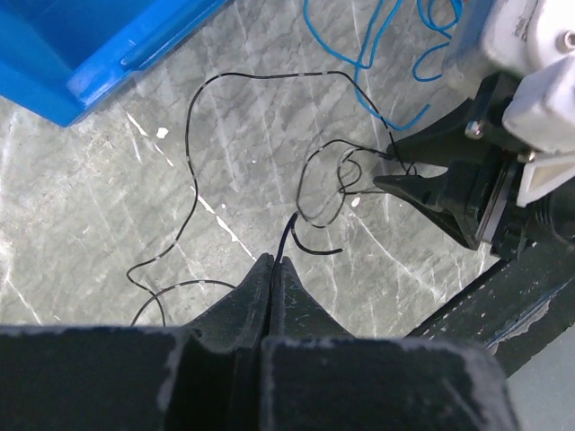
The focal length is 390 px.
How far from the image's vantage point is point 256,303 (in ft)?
0.308

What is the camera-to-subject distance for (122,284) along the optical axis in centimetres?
26.3

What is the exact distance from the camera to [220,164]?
0.256m

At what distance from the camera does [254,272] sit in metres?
0.121

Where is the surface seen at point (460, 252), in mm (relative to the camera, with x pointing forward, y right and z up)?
(327, 147, -32)

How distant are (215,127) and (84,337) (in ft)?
0.743

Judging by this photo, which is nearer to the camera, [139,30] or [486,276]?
[139,30]

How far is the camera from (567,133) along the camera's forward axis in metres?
0.107

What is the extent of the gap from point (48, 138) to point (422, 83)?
246 millimetres

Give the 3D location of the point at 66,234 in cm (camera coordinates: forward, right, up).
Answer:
(24.5, -14.0, -1.2)

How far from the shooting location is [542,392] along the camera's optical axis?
40.4 cm

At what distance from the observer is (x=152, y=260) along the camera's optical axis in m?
0.263

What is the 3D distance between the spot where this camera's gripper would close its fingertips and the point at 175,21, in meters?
0.121

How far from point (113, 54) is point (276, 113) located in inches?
4.24

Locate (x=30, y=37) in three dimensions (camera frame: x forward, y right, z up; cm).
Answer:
(19.0, -12.6, 8.7)

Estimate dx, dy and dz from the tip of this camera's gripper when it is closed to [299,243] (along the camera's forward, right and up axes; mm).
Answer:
(137, 13, -2)

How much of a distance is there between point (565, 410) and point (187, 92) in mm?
509

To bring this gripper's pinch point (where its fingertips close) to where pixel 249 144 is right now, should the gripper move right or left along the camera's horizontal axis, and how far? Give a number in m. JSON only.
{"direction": "left", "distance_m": 0.021}

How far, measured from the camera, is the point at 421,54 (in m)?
0.268

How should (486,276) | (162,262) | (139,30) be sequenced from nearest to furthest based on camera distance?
(139,30) < (162,262) < (486,276)

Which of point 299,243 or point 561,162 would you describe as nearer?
point 561,162

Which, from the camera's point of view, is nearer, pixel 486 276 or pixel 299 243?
pixel 299 243

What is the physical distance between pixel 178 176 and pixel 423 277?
213 millimetres

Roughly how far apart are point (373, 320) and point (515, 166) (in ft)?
0.643

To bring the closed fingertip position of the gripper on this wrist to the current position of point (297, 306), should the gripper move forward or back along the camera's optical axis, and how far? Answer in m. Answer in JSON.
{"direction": "back", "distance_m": 0.057}

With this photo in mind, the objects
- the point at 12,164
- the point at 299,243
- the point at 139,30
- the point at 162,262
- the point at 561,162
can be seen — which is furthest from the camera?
the point at 299,243

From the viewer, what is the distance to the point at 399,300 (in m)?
0.325
